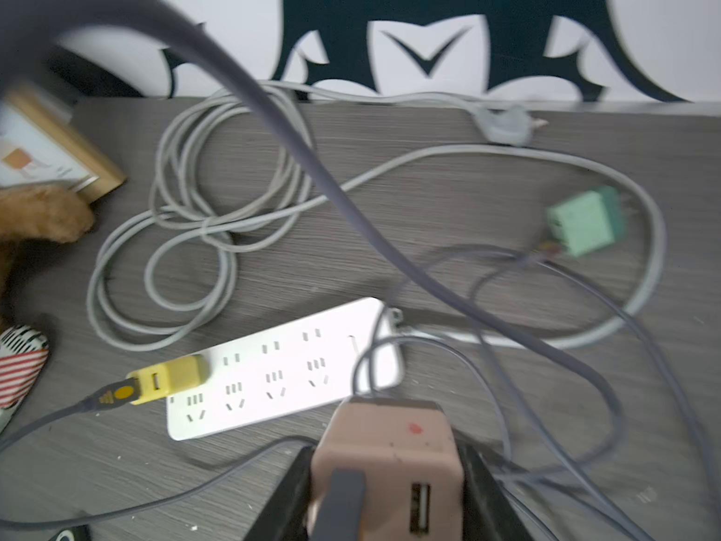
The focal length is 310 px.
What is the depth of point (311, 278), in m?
0.328
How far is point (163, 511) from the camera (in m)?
0.306
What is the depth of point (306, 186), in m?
0.349
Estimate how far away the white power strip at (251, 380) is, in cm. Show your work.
Actual size ≈ 20.5 cm
Edges: (167, 408), (370, 343)
Size in the image = √((370 − 167)² + (408 − 343)²) = 213 px
Distance = focal length × actual size / size in the image = 310 × 20.5 / 213 = 29.8 cm
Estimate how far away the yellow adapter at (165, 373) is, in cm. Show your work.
Actual size ≈ 2.6 cm
Edges: (162, 362), (172, 394)
Size in the image = √((172 − 162)² + (394 − 362)²) = 34 px
Distance = focal length × actual size / size in the image = 310 × 2.6 / 34 = 23.7 cm
